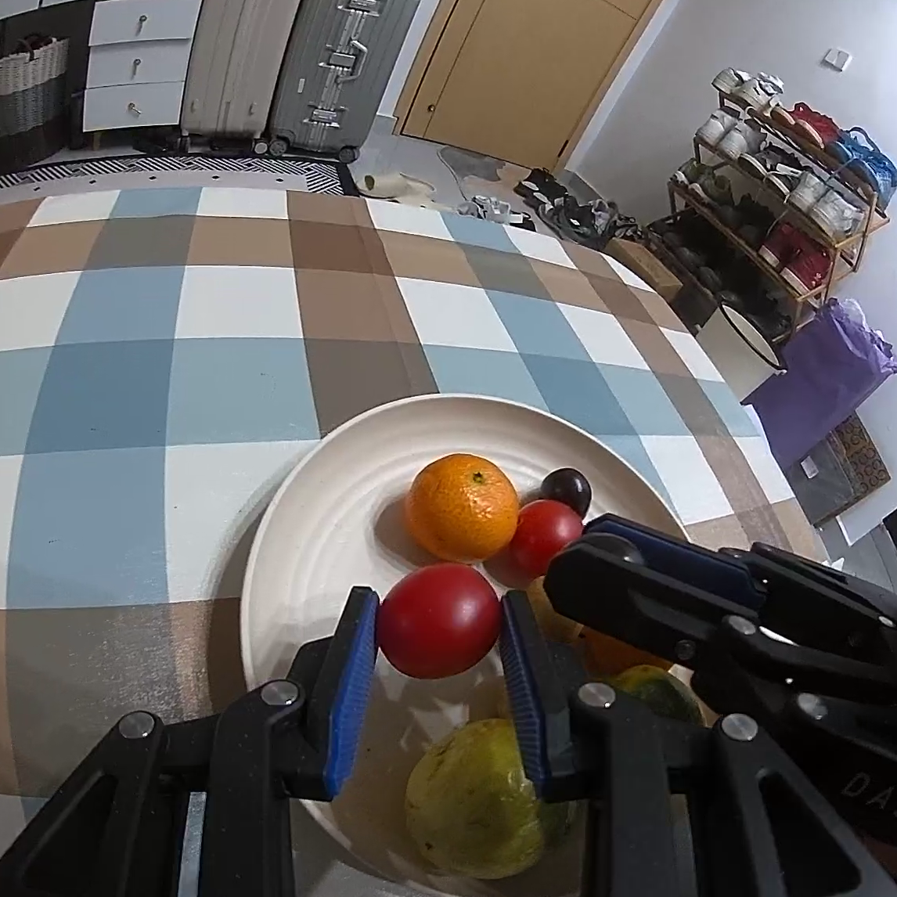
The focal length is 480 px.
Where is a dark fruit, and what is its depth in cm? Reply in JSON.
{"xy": [567, 487], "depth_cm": 19.7}
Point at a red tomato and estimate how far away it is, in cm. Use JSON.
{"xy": [441, 617], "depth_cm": 11.0}
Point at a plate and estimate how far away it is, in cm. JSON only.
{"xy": [333, 533], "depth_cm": 16.8}
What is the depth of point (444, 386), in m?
0.25
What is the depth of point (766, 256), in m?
1.07
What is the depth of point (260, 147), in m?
1.21
